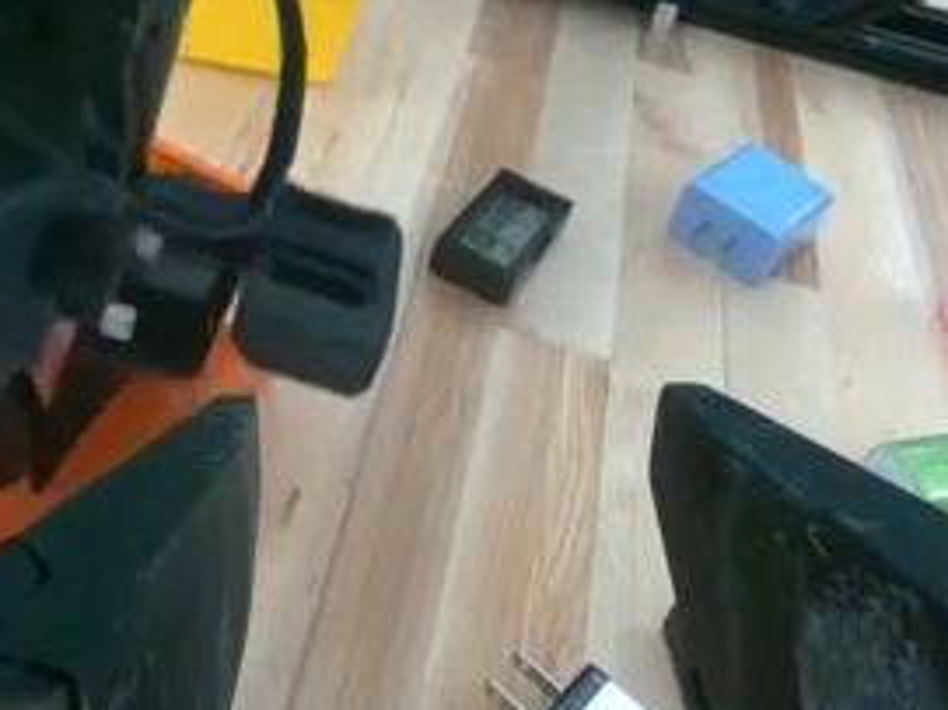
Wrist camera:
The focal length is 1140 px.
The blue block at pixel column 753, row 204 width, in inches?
1.9
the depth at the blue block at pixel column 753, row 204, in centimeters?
46.9
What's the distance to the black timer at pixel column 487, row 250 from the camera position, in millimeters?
433
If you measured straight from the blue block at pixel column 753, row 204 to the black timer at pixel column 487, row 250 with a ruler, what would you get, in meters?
0.121
